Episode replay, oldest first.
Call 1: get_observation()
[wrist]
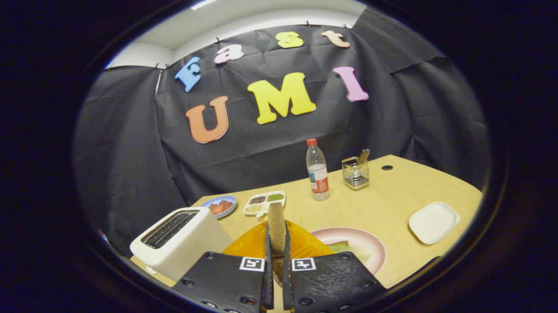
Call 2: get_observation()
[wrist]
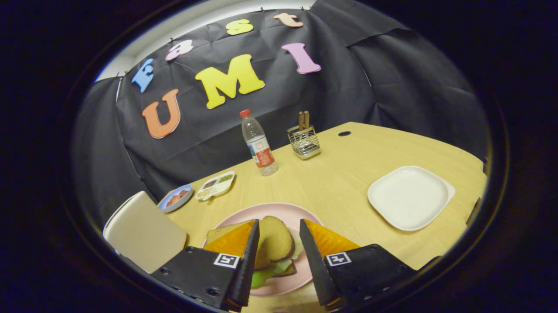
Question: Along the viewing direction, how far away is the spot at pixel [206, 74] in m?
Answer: Approx. 0.606 metres

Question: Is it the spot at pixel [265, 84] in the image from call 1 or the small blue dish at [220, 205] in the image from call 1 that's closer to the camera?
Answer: The small blue dish at [220, 205] in the image from call 1

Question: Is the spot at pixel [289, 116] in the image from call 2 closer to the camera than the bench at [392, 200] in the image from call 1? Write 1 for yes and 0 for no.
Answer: 0

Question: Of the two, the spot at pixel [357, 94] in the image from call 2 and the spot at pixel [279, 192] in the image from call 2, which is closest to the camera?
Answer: The spot at pixel [279, 192] in the image from call 2

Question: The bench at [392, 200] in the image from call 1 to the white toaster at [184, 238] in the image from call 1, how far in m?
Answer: Approx. 0.503 metres

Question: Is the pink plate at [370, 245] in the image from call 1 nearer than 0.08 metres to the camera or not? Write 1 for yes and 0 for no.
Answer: 0

